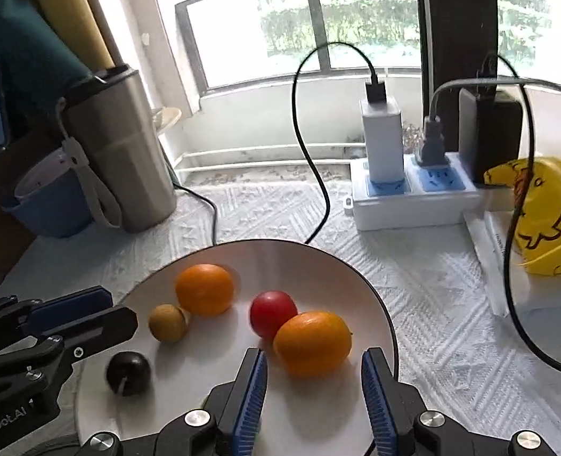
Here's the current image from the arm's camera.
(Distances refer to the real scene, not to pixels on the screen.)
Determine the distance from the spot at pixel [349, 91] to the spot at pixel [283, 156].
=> My estimate is 54.2 centimeters.
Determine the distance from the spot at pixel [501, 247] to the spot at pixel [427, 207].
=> My estimate is 6.6 centimeters.
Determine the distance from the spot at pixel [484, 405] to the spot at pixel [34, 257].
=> My estimate is 48.9 centimeters.
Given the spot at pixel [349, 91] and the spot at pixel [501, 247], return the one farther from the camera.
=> I think the spot at pixel [349, 91].
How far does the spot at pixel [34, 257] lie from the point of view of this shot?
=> 34.7 centimeters or so.
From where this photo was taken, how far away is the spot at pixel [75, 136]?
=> Approximately 24.4 centimeters.
